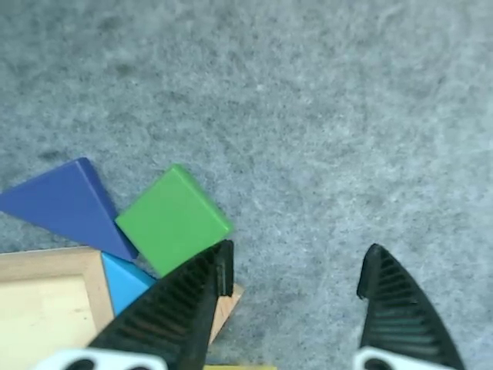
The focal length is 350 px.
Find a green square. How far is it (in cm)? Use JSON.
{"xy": [173, 220], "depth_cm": 13.8}
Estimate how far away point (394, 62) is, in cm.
13.0
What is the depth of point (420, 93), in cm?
13.2
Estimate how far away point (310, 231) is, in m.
0.15
